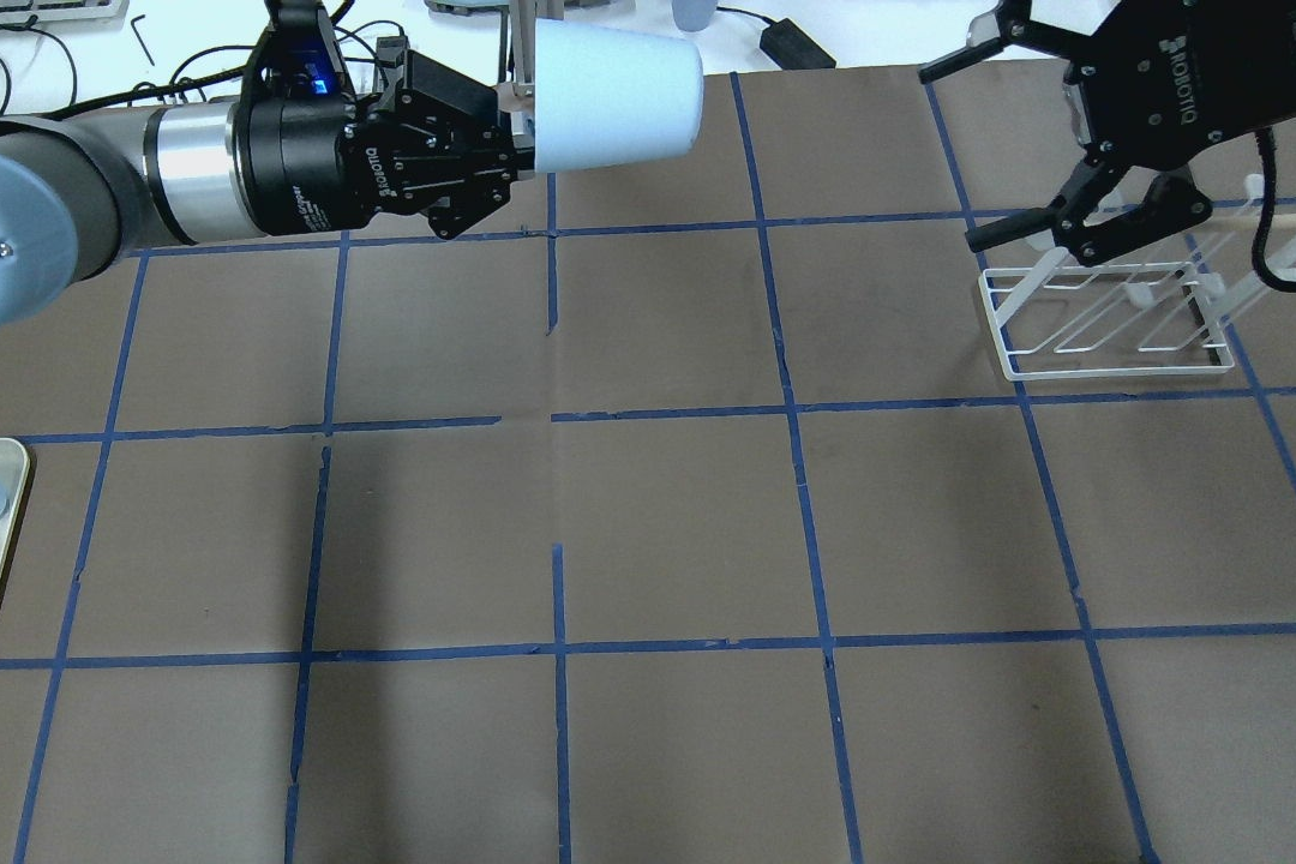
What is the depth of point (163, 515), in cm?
86.3
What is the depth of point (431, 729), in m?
0.764
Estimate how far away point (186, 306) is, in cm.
96.8
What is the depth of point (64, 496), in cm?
87.9
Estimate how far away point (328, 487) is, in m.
0.864
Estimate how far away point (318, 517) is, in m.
0.852
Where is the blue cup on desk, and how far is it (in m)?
(688, 15), 1.187 m
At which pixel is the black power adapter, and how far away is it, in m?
(789, 47), 1.155 m
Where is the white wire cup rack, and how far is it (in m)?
(1078, 322), 0.868 m
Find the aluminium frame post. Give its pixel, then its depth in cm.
(523, 53), 100.4 cm
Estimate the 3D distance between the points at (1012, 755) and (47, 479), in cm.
97.3
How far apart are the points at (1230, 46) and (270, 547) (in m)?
0.793
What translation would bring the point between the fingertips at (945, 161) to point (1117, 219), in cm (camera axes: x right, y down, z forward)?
8.6, 3.2, -0.8
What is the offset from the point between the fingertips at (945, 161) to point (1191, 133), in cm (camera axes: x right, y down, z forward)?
9.4, 0.2, -4.6
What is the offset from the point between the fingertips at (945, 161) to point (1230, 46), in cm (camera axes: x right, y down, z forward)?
8.2, -2.3, -8.2
